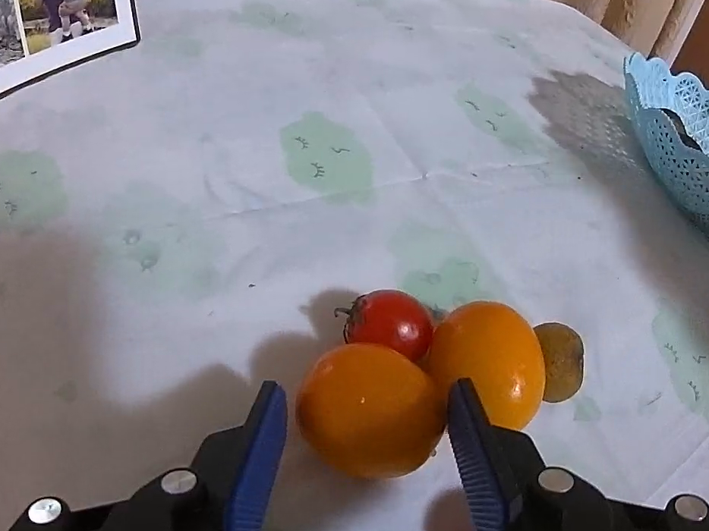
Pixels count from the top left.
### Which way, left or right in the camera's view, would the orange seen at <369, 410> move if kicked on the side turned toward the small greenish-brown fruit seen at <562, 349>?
Left

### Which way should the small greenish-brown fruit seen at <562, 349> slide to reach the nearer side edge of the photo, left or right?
Right

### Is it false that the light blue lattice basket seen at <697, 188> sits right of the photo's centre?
No

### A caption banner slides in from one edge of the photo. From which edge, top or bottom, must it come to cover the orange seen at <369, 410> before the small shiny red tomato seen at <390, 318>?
Bottom

